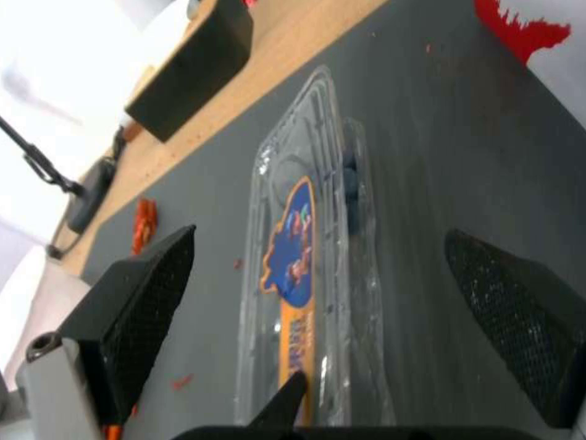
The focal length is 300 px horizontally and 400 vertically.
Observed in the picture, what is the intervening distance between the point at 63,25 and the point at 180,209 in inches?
16.23

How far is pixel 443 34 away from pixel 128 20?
60.7 cm

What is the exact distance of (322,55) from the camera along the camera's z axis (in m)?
0.36

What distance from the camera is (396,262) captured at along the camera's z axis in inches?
8.14

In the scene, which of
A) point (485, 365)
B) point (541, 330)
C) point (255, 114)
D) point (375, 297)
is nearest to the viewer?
point (541, 330)

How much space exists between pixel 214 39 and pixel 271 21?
0.10 meters

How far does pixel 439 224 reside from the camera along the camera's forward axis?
19.9cm

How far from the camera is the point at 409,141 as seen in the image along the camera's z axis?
0.784 ft

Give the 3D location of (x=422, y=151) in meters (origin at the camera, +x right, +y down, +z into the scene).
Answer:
(0.099, -0.039, 0.228)

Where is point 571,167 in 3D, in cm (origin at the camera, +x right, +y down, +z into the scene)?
(15.6, -2.2, 16.6)

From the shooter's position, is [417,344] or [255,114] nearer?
[417,344]

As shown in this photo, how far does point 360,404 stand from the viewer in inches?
7.21

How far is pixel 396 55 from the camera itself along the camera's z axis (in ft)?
0.93

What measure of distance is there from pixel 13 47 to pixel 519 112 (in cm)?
91.6

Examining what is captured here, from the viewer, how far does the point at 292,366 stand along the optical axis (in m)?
0.17

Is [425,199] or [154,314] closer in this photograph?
[154,314]

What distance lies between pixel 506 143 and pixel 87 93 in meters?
0.86

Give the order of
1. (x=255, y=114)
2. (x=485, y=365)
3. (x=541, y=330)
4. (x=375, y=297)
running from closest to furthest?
(x=541, y=330)
(x=485, y=365)
(x=375, y=297)
(x=255, y=114)

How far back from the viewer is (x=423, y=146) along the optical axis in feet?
0.75

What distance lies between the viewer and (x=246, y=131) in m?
0.40

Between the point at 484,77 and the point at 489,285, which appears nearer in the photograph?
the point at 489,285

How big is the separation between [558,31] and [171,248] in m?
0.17

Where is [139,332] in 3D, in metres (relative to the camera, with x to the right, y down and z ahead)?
(-0.040, 0.022, 0.078)
